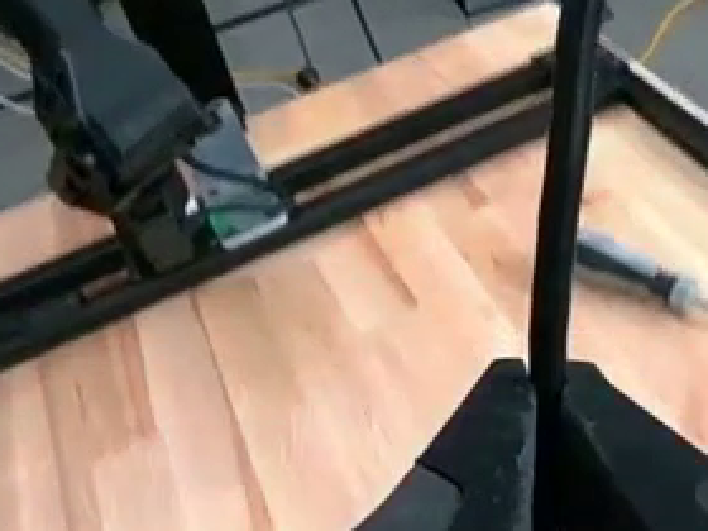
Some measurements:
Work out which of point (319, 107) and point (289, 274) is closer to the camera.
point (289, 274)
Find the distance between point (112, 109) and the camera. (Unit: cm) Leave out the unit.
50.6
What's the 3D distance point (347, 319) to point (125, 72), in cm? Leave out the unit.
20.3
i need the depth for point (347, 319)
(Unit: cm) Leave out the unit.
54.0
